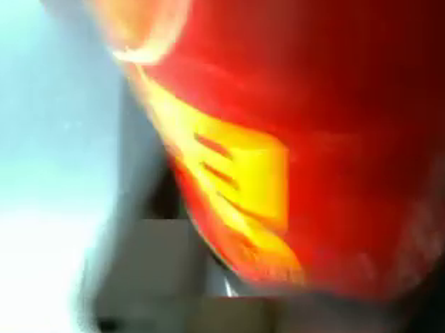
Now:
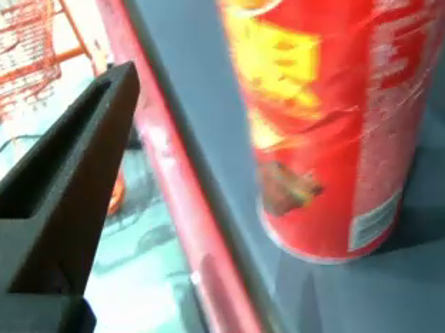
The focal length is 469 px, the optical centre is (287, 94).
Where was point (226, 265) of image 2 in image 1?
out of view
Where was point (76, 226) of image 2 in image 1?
on the gripper
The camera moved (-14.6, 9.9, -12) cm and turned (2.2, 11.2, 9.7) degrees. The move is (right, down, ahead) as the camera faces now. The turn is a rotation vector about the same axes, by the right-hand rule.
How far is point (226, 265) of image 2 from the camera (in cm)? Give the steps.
In image 1: out of view, so can't triangulate
Depth ≈ 21.9 cm
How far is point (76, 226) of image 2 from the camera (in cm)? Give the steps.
In image 1: it moves with the camera, so can't triangulate
Depth ≈ 8.7 cm
